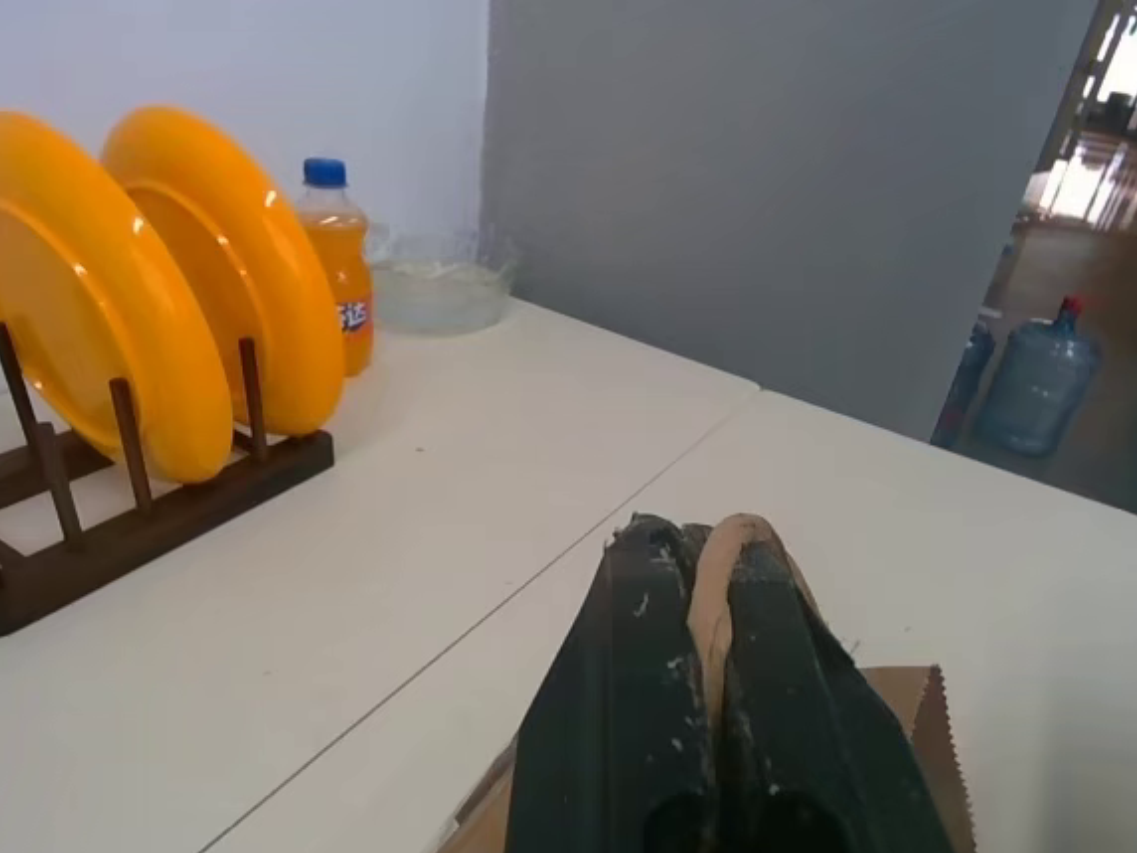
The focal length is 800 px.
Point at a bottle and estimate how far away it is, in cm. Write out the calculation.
Pixel: (336, 227)
Edges: (315, 158), (372, 347)
Apparent size = sqrt((372 - 315)**2 + (347 - 158)**2) = 197 px
Actual size ~ 14.3 cm
Distance = focal length * actual size / apparent size = 800 * 14.3 / 197 = 58.1 cm
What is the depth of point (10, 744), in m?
0.305
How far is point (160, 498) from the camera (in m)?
0.418
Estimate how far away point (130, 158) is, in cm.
38.6
